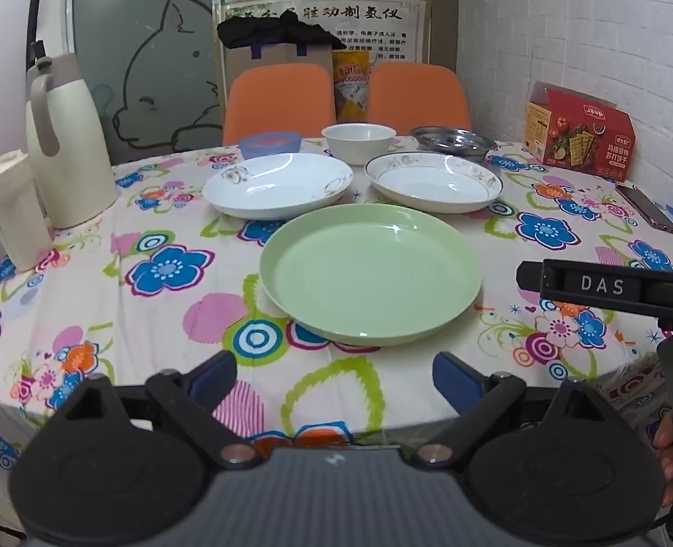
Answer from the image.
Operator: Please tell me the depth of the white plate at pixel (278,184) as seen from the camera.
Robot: about 433 millimeters
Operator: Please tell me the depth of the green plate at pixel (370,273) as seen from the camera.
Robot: about 278 millimeters
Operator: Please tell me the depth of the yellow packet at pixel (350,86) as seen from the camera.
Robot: about 1233 millimeters
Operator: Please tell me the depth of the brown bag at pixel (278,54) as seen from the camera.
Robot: about 1074 millimeters
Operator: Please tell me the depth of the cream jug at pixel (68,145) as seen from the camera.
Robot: about 319 millimeters
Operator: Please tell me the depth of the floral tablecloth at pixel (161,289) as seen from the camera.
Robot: about 266 millimeters
